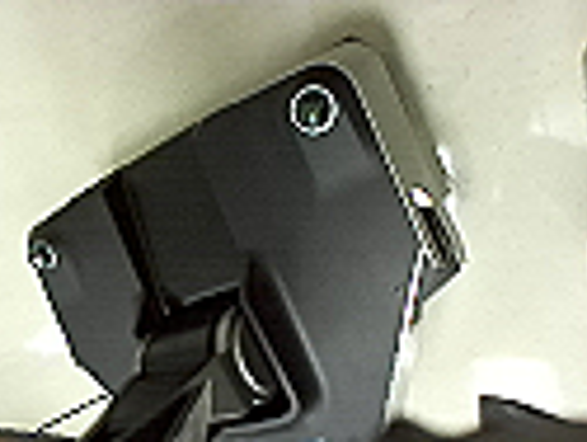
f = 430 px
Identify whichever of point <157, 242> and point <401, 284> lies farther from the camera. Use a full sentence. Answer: Of point <157, 242> and point <401, 284>, the more distant from the viewpoint is point <157, 242>.
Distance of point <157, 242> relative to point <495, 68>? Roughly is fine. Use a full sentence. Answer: The straight-line distance between point <495, 68> and point <157, 242> is 61cm.
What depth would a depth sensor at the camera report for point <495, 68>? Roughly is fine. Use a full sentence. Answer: The camera sees point <495, 68> at a depth of 69cm.
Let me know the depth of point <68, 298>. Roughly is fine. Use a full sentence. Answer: Looking through the camera, point <68, 298> is about 73cm away.
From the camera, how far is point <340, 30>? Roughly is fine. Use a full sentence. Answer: From the viewpoint of this photo, point <340, 30> is 74cm away.
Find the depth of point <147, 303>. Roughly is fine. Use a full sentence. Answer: The distance from the camera to point <147, 303> comes out to 66cm.
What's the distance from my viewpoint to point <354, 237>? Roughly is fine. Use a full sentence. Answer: The picture puts point <354, 237> at a depth of 52cm.
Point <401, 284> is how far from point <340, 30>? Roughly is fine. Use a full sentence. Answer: Point <401, 284> lies at a distance from point <340, 30> of about 47cm.
